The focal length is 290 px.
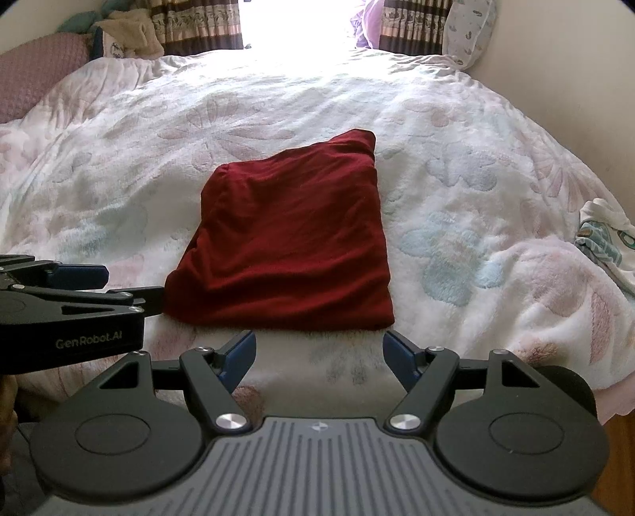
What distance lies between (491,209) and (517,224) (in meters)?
0.05

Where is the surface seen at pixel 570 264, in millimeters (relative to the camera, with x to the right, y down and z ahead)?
(316, -2, 273)

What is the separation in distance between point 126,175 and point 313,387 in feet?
1.66

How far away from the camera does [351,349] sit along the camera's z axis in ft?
0.75

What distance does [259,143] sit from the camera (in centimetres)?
49.0

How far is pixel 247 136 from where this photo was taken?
0.51 meters

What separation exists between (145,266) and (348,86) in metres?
0.74

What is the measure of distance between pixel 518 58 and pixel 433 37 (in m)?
0.67

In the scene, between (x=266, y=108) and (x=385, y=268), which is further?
(x=266, y=108)

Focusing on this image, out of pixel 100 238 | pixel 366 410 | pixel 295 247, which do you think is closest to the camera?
pixel 366 410

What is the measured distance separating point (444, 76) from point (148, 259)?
4.327 ft

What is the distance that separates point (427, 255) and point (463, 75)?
4.306 ft

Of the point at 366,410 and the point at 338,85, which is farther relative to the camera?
the point at 338,85

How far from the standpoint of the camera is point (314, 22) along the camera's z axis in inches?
75.09

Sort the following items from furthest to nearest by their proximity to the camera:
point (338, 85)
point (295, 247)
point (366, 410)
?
point (338, 85) → point (295, 247) → point (366, 410)

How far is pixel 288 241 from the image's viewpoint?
29.2 centimetres

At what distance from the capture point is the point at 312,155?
0.38 meters

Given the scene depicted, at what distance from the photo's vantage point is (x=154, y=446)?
1.72 inches

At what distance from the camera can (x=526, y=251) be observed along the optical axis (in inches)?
12.70

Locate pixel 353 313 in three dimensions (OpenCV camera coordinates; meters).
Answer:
(0.027, 0.037, 0.236)

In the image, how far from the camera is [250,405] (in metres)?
0.20

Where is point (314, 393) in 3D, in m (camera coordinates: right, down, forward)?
(-0.004, 0.094, 0.205)
